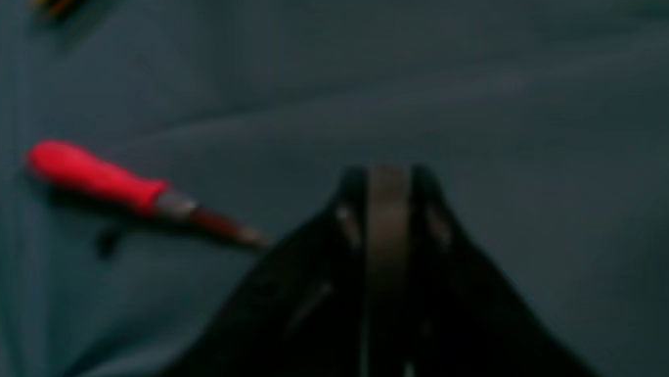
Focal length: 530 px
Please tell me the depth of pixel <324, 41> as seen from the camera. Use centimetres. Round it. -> 24 cm
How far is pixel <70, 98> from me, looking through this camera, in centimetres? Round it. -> 30 cm
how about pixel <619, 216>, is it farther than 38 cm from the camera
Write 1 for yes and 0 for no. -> 0
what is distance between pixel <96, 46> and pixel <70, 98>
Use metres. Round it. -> 0.03 m
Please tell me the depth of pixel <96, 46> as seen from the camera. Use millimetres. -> 298 mm
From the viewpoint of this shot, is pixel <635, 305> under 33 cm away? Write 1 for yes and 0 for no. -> 1
